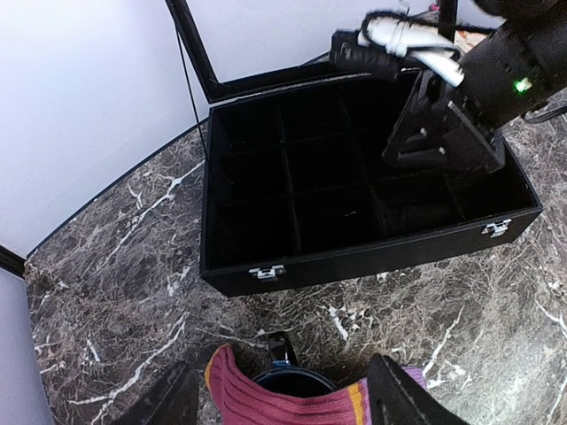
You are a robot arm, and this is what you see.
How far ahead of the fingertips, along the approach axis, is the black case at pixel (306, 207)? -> 241 millimeters
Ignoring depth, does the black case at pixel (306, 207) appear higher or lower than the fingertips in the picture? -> Higher
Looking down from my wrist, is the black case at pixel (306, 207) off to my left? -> No
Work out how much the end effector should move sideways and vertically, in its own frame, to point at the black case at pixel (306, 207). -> Right 30 millimeters, then down 43 millimeters
